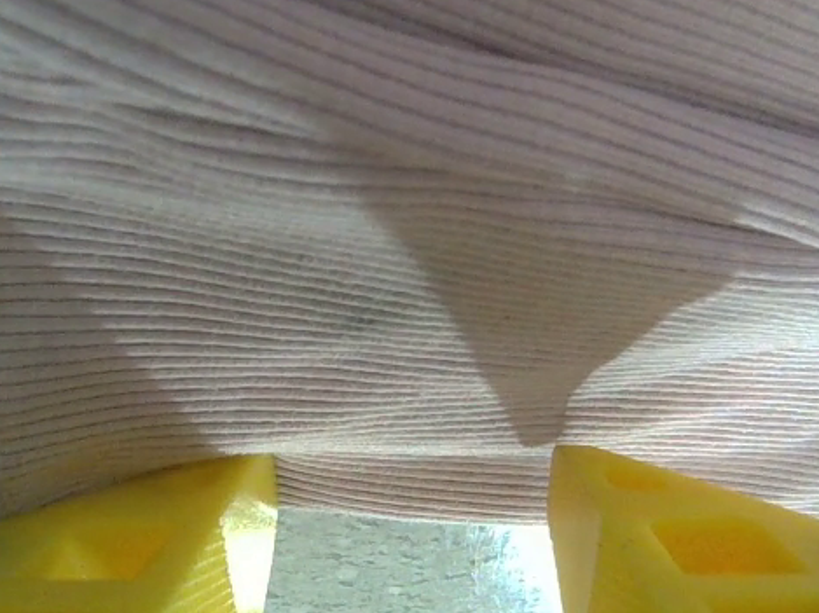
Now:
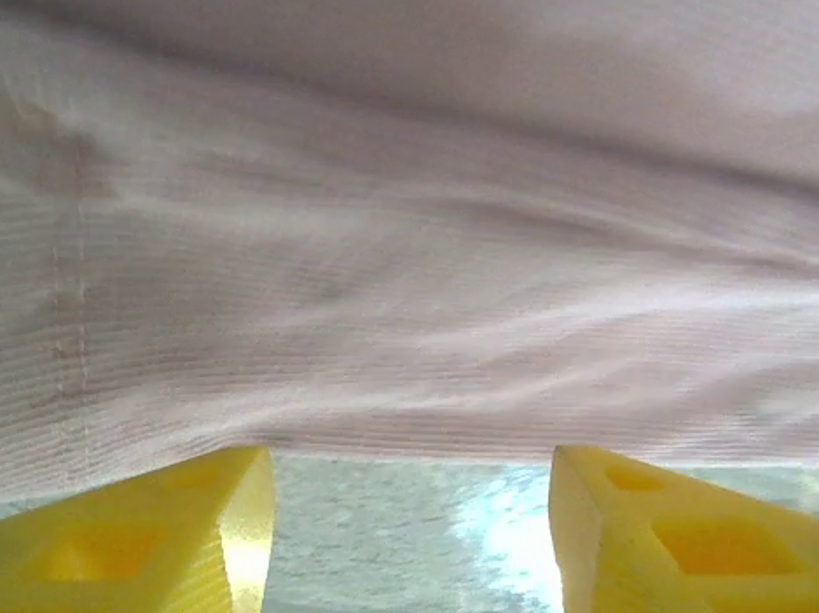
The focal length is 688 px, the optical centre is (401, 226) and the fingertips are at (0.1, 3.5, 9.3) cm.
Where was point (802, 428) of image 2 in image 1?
out of view
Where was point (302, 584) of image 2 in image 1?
out of view
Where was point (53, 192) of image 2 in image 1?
out of view
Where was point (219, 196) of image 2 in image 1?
[188, 176]
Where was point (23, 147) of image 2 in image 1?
out of view
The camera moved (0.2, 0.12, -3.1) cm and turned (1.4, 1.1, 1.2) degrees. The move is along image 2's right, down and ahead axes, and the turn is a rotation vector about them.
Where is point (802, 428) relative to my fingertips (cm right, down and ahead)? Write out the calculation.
Match in image 1: out of view, so can't triangulate
Depth by eye ≈ 16.3 cm
Right of the camera ≈ 9.6 cm
Down from the camera ≈ 4.9 cm
Offset = (right, down, depth) - fingertips = (9.6, 4.9, 16.3) - (0.1, 3.5, 9.3) = (9.5, 1.4, 7.0) cm
Would closing now pinch that exact spot? no
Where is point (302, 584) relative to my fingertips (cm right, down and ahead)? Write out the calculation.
Match in image 1: out of view, so can't triangulate
Depth by eye ≈ 16.7 cm
Right of the camera = (x - centre x) × depth / focal length = (302 - 401) × 16.7 / 688 = -2.4 cm
Down from the camera = (y - centre y) × depth / focal length = (584 - 226) × 16.7 / 688 = 8.7 cm
Offset = (right, down, depth) - fingertips = (-2.4, 8.7, 16.7) - (0.1, 3.5, 9.3) = (-2.5, 5.2, 7.4) cm
Would closing now pinch that exact spot? no
